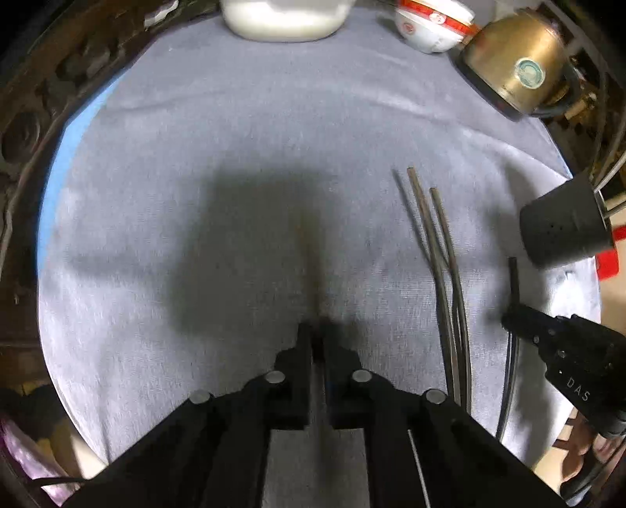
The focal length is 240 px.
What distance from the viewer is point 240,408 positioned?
0.224 feet

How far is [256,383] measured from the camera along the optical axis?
0.262 feet

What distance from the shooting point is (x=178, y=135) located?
16.7cm

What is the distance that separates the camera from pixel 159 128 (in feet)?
0.551

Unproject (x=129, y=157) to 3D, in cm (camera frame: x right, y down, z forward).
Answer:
(-17.0, -10.3, 15.8)

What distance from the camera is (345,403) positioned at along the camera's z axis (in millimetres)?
74

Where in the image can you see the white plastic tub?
(282, 19)

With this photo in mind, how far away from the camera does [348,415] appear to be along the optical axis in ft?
0.228

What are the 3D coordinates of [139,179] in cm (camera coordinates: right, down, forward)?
(-14.7, -7.6, 15.5)

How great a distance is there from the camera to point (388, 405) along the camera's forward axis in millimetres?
68

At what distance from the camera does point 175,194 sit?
0.154m
